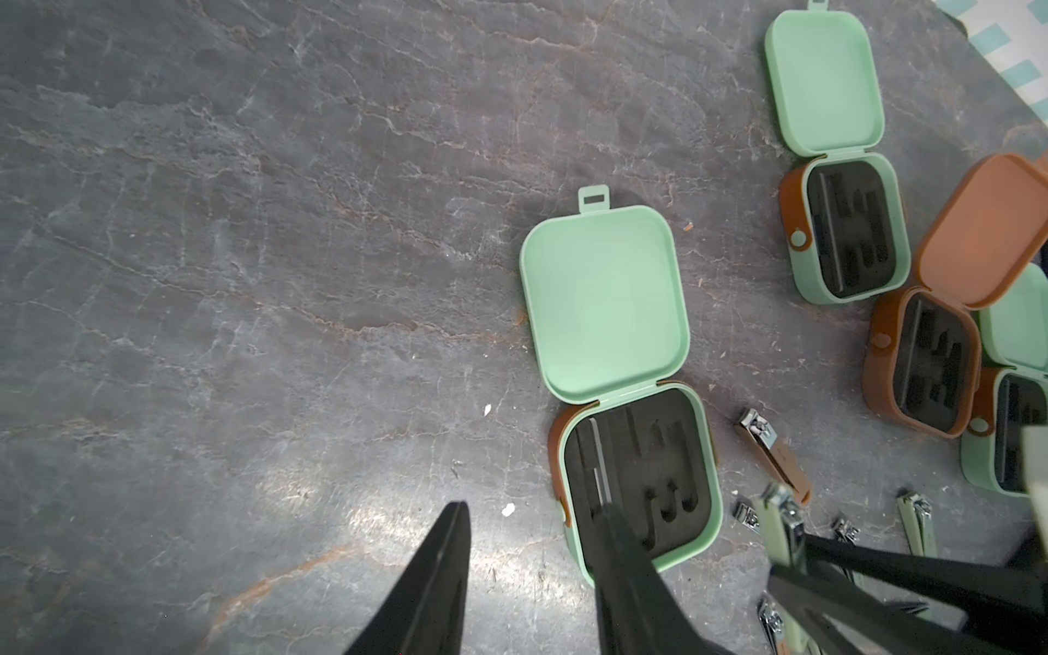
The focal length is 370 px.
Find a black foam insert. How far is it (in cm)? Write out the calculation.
Pixel: (846, 187)
Endpoints: (840, 163), (863, 291)
Size in the image = √((863 - 840)² + (291 - 163)²) = 130 px
True size ≈ 10.0 cm
Depth = focal length × true size / size in the image = 370 × 10.0 / 130 = 28.5 cm
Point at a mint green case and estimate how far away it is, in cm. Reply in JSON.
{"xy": [598, 257], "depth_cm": 23.1}
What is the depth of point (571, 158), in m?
0.248
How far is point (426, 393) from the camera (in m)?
0.216
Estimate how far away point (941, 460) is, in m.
0.333
